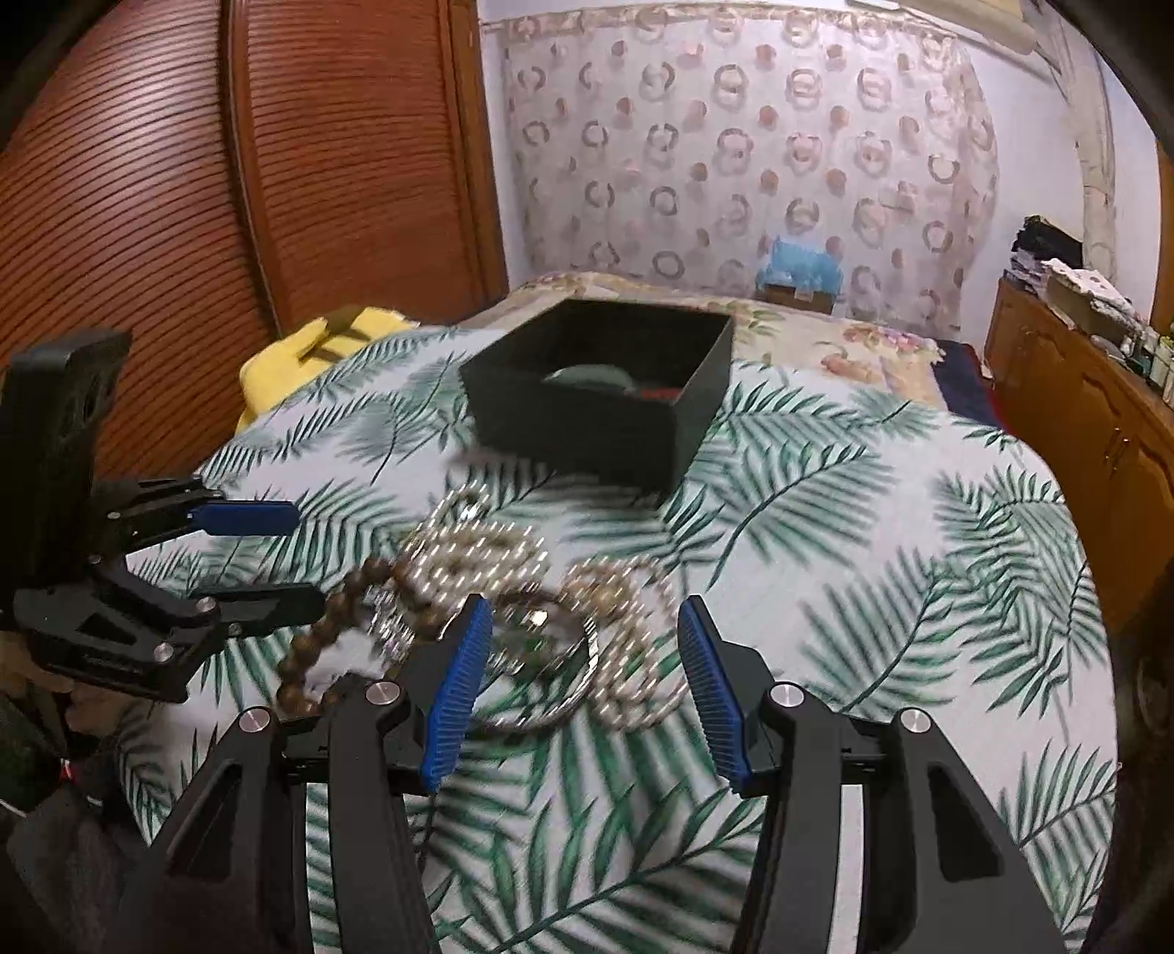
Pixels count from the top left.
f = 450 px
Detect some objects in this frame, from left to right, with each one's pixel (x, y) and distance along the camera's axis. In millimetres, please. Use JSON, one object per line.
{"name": "yellow cloth", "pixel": [268, 377], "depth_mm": 547}
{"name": "brown bead bracelet", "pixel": [304, 650], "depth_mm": 165}
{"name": "silver bangle", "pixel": [560, 712], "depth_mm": 149}
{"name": "black box", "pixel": [649, 444], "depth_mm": 211}
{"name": "blue plastic bag", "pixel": [797, 266], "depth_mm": 1630}
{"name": "cardboard box", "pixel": [824, 303], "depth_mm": 1558}
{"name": "floral bedspread", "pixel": [890, 360], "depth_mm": 958}

